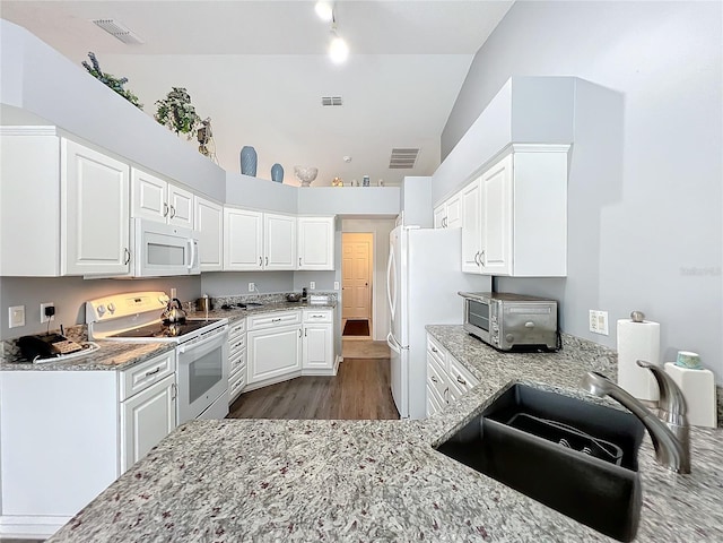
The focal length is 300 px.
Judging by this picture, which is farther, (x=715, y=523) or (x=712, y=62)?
(x=712, y=62)

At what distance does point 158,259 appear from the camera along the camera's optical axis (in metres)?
2.27

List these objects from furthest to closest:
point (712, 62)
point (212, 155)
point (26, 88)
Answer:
point (212, 155)
point (26, 88)
point (712, 62)

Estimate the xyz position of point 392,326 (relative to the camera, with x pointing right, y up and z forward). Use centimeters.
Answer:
(32, -56, 303)

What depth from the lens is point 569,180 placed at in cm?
168

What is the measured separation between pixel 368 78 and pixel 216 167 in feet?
6.41

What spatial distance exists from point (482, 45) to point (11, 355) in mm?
4233

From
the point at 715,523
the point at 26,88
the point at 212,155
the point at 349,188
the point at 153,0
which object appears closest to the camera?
the point at 715,523

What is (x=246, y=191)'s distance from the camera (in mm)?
3566

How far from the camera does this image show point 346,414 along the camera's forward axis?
2867mm

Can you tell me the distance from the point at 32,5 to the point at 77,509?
3708mm

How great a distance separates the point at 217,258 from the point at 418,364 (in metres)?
2.42

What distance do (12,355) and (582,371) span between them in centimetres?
293

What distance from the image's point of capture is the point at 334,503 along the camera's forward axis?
0.59 meters

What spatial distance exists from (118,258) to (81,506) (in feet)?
4.52

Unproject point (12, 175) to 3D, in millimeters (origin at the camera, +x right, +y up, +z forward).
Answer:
(-1774, 486, 1509)

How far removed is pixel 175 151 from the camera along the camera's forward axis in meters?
2.51

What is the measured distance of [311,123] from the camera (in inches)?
156

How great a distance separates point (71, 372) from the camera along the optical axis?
60.1 inches

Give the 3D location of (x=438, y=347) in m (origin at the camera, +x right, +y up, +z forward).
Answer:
(0.57, -0.56, 2.19)

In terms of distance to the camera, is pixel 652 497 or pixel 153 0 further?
pixel 153 0

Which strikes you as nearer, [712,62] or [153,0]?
[712,62]

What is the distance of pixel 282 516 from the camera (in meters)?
0.56
